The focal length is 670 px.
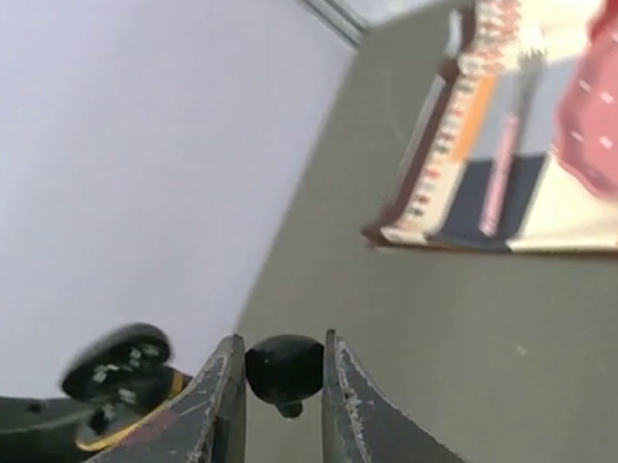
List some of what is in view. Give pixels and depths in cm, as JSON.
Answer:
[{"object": "black earbud", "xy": [282, 359], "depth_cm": 14.4}]

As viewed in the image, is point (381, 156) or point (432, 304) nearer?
point (432, 304)

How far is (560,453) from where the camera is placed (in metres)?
0.41

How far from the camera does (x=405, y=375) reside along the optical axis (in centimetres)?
54.7

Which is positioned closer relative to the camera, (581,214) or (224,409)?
(224,409)

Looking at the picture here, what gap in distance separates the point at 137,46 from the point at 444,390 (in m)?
0.54

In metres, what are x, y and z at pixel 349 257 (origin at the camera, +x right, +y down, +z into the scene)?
(0.041, 0.027, 0.692)

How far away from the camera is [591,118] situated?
0.52 meters

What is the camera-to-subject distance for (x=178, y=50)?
2.706 feet

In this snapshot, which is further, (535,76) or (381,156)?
(381,156)

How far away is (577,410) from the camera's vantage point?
1.371 feet

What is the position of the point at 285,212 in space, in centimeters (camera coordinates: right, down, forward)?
(-2.9, -2.3, 84.5)

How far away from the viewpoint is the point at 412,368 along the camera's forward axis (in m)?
0.54

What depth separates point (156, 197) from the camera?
2.635 feet

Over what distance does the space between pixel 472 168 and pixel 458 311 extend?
5.71 inches

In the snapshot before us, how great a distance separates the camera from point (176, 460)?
0.264 ft

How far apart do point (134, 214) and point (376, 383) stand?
374 millimetres

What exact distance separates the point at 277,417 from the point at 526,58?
1.357 feet
